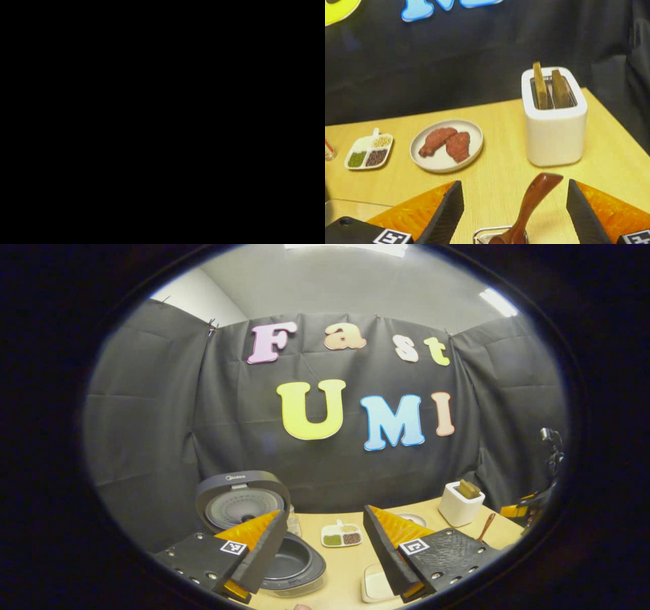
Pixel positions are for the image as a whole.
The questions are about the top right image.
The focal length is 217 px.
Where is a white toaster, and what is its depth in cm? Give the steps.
Location: (554, 127)
Edge pixels: (526, 116), (587, 110)
Apparent size = √((587 − 526)² + (116 − 110)²) = 61 px
Real size ≈ 11.3 cm
Distance from the camera = focal length × real size / apparent size = 217 × 11.3 / 61 = 40.2 cm
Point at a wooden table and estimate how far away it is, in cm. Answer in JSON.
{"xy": [610, 143], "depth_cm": 48.7}
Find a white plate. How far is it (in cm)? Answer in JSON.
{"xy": [442, 165], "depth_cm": 48.1}
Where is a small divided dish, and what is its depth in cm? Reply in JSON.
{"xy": [369, 150], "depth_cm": 52.3}
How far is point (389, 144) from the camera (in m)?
0.55
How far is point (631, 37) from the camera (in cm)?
76.6
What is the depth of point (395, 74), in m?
0.70
